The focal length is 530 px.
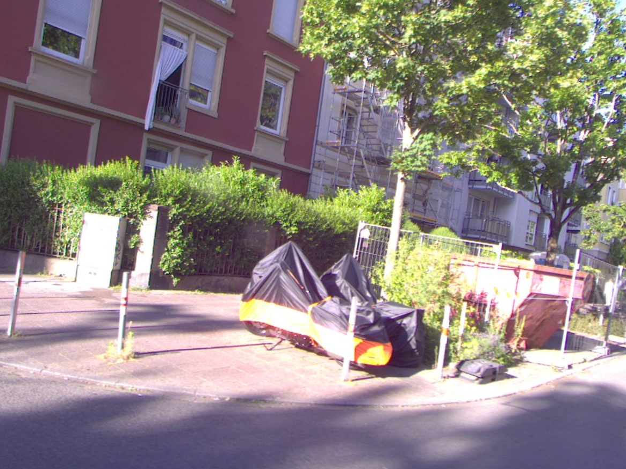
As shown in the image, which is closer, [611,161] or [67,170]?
[67,170]

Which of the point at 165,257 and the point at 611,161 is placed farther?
the point at 611,161

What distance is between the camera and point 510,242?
1288 inches

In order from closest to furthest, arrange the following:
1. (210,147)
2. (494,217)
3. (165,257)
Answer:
(165,257), (210,147), (494,217)

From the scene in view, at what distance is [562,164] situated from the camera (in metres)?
16.5

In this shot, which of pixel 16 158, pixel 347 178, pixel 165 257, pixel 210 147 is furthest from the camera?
pixel 347 178

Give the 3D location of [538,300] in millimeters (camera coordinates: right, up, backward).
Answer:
(4233, -1203, -9906)

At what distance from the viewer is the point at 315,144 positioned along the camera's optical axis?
66.3 feet

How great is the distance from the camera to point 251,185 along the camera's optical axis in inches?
521

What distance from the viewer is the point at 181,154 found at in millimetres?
16128

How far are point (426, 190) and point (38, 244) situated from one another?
19.9 metres

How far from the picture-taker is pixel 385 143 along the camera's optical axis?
2091 cm

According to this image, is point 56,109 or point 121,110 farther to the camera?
point 121,110

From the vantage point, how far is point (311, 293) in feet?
24.0

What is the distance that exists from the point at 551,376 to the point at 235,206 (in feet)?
23.4

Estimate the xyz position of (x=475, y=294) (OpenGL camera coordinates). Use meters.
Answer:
(3.35, -1.20, -10.86)

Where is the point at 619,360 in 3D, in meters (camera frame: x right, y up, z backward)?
(6.92, -2.75, -11.87)

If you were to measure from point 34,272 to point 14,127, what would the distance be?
383 centimetres

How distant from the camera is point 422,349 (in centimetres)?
732

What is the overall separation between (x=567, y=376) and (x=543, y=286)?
5.41 feet

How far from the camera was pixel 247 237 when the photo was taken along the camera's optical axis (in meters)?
12.3

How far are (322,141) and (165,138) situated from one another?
7.00 m

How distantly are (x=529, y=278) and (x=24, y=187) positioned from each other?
10.1 m
